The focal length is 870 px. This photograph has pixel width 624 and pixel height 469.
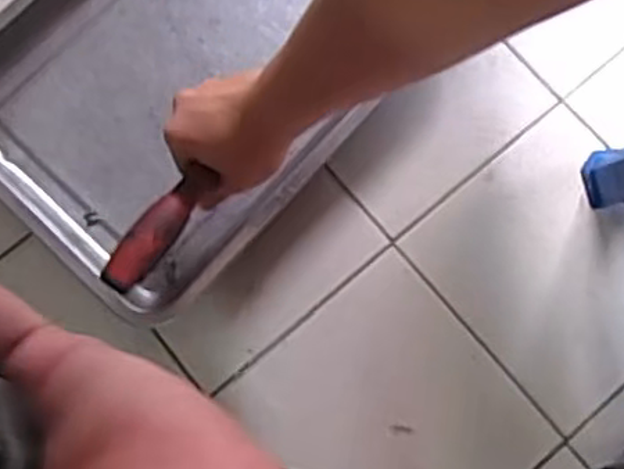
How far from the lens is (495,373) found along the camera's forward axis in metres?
0.727

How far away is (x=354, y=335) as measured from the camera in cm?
72.8

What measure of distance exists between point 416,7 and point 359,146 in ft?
1.187

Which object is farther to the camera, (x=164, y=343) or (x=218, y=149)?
(x=164, y=343)

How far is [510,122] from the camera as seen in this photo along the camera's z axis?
774 mm

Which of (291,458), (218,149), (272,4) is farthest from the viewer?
(272,4)

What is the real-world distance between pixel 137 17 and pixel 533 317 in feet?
1.384

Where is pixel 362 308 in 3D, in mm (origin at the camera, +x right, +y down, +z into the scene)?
(40, 60, 733)

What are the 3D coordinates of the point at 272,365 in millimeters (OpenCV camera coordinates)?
(-33, 104, 715)

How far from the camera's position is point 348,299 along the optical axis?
2.407 feet

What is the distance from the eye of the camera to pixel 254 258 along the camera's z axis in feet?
2.410

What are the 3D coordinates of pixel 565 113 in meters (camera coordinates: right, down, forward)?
(0.218, -0.107, 0.773)

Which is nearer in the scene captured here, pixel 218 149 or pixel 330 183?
pixel 218 149

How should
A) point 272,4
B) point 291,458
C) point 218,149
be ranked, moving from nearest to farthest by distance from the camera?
1. point 218,149
2. point 291,458
3. point 272,4

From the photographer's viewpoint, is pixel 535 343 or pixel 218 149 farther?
pixel 535 343

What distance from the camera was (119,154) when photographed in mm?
731

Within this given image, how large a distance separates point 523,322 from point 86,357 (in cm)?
60.8

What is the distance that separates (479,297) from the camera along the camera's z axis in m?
0.740

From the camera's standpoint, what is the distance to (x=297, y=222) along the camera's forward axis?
74.2 cm

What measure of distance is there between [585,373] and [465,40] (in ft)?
1.316

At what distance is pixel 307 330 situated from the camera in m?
0.726

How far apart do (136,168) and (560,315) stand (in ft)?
1.212

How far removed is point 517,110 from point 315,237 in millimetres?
212
